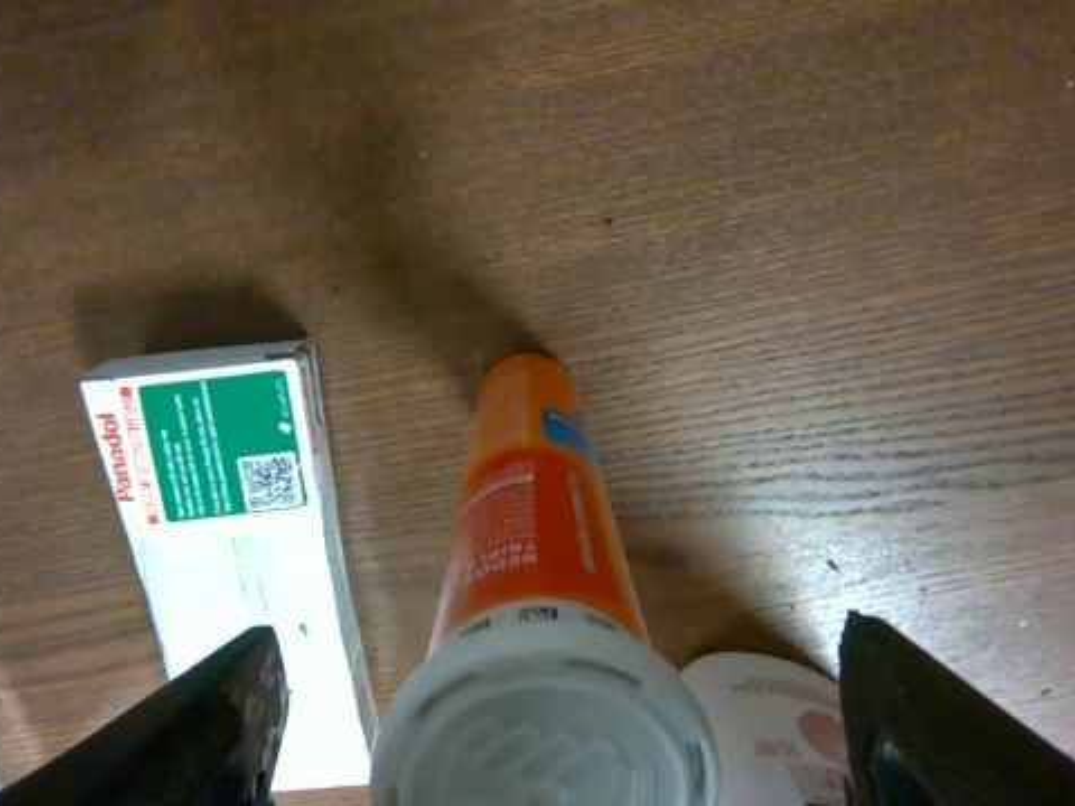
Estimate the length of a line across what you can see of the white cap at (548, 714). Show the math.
True span ≈ 2.9 cm
Opposite edges: (393, 714), (702, 714)
Span in pixels = 702 - 393 = 309 px
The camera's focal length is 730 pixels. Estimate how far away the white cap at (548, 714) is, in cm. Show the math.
Depth = focal length * true span / span in pixels = 730 * 2.9 / 309 = 6.9 cm
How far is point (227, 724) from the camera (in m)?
0.079
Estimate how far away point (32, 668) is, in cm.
22.0
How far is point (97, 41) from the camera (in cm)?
17.4
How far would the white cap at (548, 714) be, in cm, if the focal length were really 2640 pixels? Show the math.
Depth = focal length * true span / span in pixels = 2640 * 2.9 / 309 = 24.8 cm
